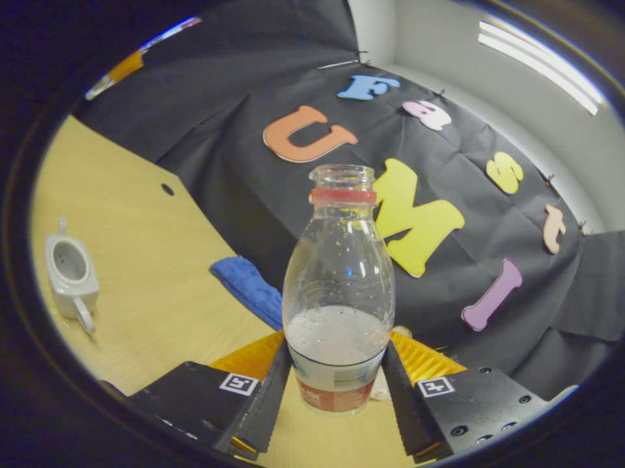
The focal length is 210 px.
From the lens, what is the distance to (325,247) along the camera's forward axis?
97 millimetres

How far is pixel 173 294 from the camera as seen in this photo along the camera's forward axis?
0.950 ft

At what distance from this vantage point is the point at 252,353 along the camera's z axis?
0.332 ft

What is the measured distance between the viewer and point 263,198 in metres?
0.644

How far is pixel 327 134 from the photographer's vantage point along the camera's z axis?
2.364 feet

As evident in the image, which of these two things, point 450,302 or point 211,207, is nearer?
point 450,302

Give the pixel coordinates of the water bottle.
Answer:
(338,292)

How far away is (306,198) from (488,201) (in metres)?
0.683

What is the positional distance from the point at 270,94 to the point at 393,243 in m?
0.932

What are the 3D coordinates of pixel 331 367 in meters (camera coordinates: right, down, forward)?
(0.008, 0.081, 0.090)

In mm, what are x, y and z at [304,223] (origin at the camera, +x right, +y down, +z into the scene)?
(-24, -33, 611)

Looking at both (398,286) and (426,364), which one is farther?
(398,286)

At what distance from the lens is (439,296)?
0.503 meters

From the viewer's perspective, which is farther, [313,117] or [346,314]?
[313,117]

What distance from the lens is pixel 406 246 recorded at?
1.854ft

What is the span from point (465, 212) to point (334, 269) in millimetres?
706

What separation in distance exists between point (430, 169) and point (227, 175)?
732 mm

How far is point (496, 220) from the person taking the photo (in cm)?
54.3
